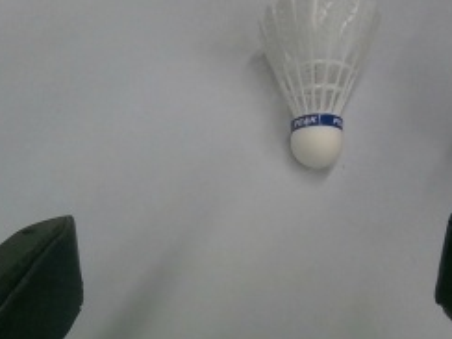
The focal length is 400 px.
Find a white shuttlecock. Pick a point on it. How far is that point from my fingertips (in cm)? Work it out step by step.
Where the fingertips would meet: pixel (255, 230), depth ≈ 11.2 cm
White shuttlecock: pixel (317, 25), depth ≈ 18.8 cm
Forward = object depth - fingertip depth = 18.8 - 11.2 = 7.6 cm
Right of the fingertips ≈ 3.7 cm
Down from the fingertips ≈ -9.2 cm
Total distance = sqrt(forward^2 + right^2 + down^2) = sqrt(7.6^2 + 3.7^2 + (-9.2)^2) = 12.5 cm
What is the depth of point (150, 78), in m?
0.205
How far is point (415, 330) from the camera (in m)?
0.188
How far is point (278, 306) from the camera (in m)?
0.173
